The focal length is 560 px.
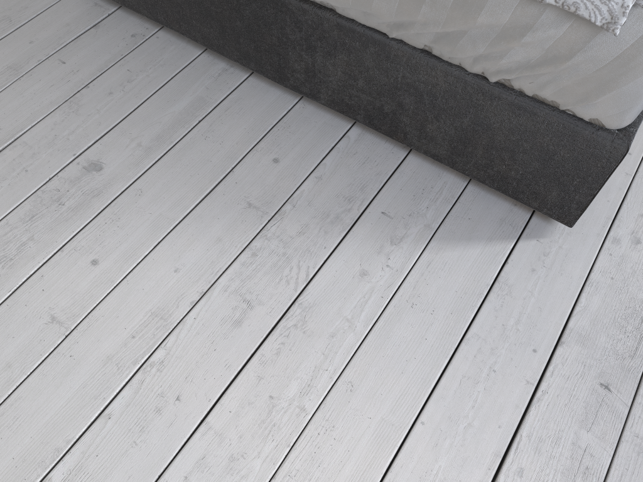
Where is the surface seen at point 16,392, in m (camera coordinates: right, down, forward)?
(-0.60, 0.30, 1.10)

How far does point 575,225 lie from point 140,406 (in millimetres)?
1071

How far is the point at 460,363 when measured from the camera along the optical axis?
1162 mm

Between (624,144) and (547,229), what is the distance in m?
0.32

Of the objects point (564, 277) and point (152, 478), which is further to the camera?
point (564, 277)

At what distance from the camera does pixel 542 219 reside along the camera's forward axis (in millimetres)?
1363

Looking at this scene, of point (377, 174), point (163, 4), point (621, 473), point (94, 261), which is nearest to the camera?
point (621, 473)

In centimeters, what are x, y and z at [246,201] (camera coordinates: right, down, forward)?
(-18, -9, 137)

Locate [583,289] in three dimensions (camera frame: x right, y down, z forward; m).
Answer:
(0.59, 0.11, 1.26)

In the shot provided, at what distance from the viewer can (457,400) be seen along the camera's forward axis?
1.12m

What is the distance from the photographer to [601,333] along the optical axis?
1.20 meters

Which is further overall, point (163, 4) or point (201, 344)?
point (163, 4)

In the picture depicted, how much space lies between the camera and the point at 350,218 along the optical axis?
1.35 m

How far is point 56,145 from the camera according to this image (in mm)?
1447

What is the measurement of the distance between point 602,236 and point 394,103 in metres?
0.60

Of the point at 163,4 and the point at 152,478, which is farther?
the point at 163,4

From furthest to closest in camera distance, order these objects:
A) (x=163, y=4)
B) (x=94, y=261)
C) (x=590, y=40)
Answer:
1. (x=163, y=4)
2. (x=94, y=261)
3. (x=590, y=40)

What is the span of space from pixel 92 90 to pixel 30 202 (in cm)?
39

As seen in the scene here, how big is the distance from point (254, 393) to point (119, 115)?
862mm

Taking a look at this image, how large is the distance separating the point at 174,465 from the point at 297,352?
32cm

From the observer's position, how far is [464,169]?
53.7 inches

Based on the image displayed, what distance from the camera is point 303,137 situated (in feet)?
4.87

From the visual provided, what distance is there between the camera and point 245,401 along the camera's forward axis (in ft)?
3.62
